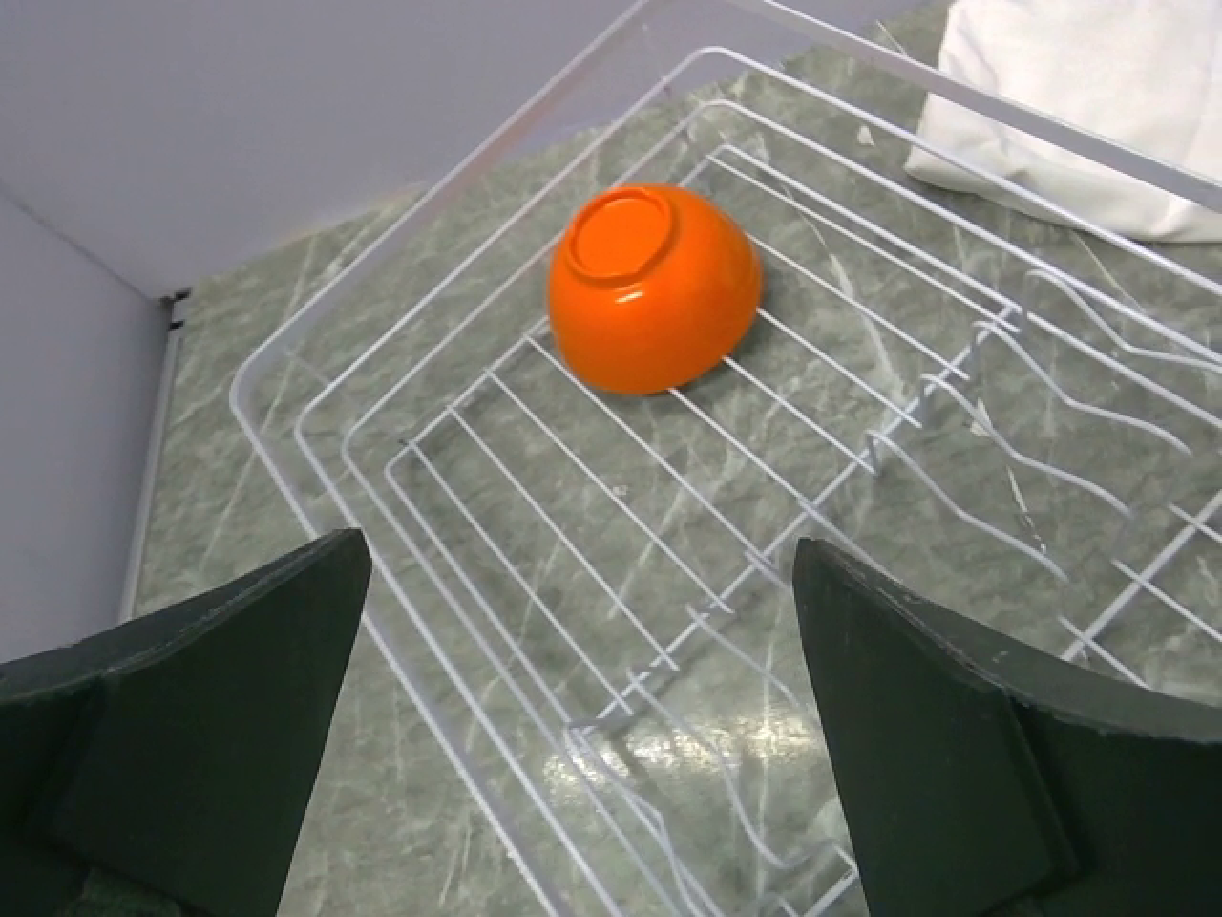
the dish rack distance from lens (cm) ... 35.4
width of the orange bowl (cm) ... 10.6
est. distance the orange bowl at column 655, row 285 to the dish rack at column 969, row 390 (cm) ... 15.7
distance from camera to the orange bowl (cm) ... 34.6
